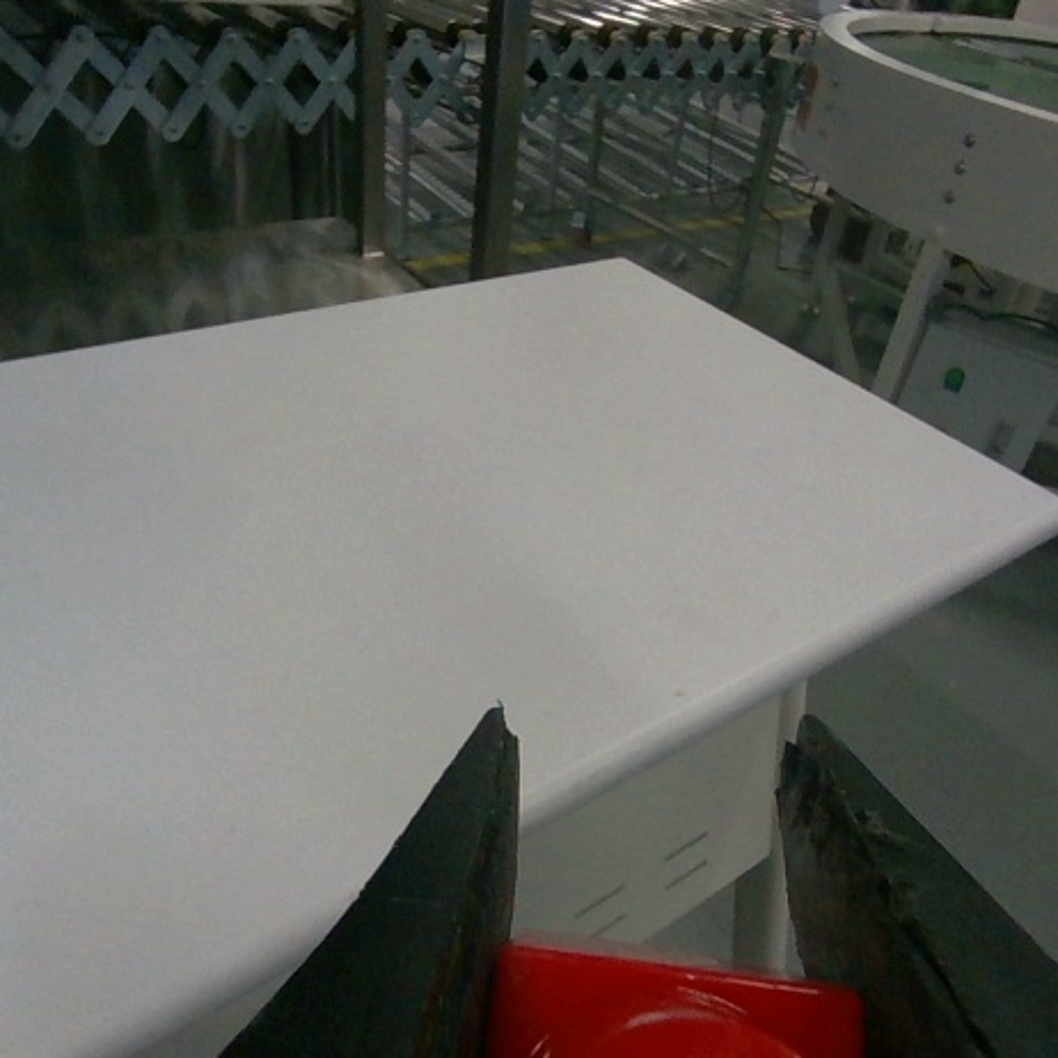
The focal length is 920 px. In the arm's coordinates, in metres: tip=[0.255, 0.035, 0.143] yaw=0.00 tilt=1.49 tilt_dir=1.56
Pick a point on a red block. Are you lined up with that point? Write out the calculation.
Red block: pixel (676, 1015)
Going straight down, the gripper lands: below the picture
Error right in the picture ≈ -0.001 m
Error up in the picture ≈ -0.033 m (measured in the arm's xy plane; from this camera angle, the point appears above the landing spot)
Picture right, in the arm's axes = (cos(yaw), sin(yaw)) = (cos(0.00), sin(0.00)) = (1.000, 0.000)
Picture up, in the arm's axes = (-sin(yaw), cos(yaw)) = (0.000, 1.000)
Move = error right × picture right + error up × picture up = -0.001 × (1.000, 0.000) + (-0.033) × (0.000, 1.000) = (-0.001, -0.033) m
New position = tip + move = (0.255, 0.035) + (-0.001, -0.033) = (0.254, 0.002) m
Length of the move = √((-0.001)² + (-0.033)²) = 0.033 m
Lined up (within 0.02 m)? 0.033 ≥ 0.02, so no
